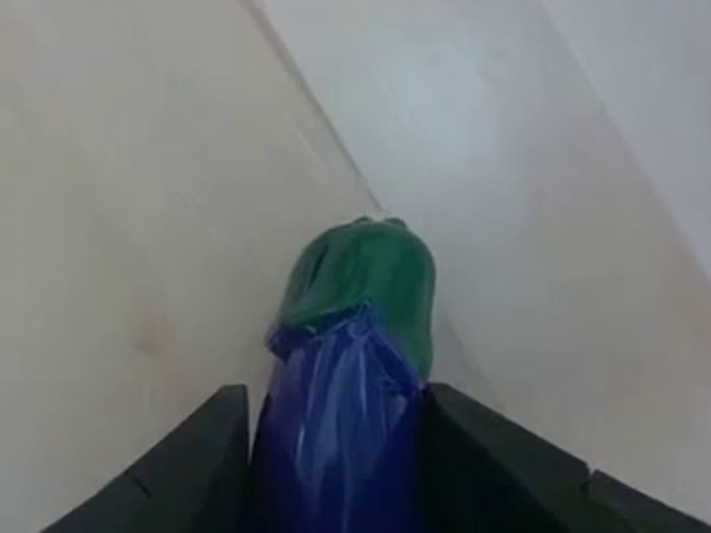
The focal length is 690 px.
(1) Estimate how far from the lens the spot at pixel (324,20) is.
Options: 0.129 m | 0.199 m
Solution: 0.129 m
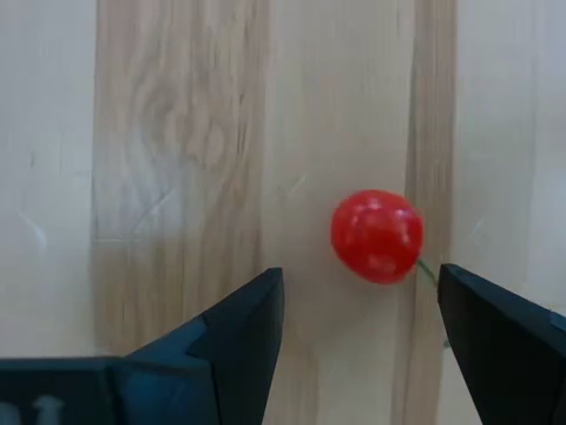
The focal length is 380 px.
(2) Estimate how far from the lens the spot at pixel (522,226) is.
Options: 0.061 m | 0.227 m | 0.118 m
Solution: 0.118 m
